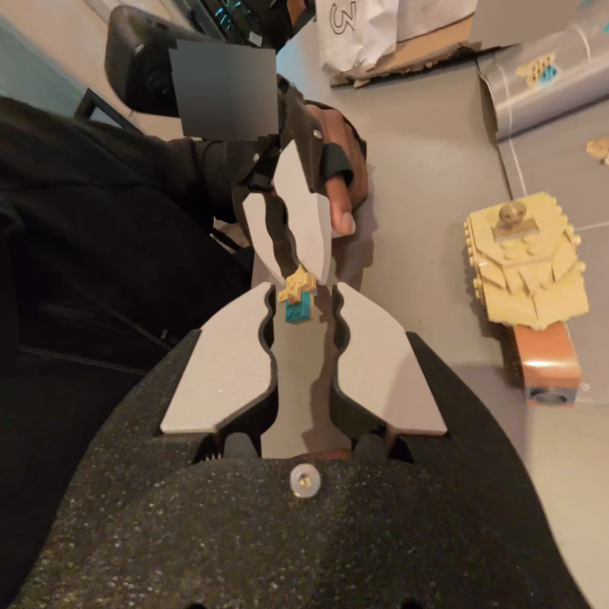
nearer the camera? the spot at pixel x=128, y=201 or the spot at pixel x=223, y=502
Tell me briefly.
Closer: the spot at pixel x=223, y=502
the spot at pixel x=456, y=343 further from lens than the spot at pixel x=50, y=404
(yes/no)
no
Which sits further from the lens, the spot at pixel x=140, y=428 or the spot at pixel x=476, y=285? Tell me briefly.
The spot at pixel x=476, y=285, by depth.
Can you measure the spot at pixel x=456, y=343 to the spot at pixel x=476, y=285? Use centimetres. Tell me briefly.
I'd say 5.1cm.
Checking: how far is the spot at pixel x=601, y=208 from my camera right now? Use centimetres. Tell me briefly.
14.4cm or so.
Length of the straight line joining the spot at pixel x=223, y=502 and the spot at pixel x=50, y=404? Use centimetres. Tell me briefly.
About 23.3cm.
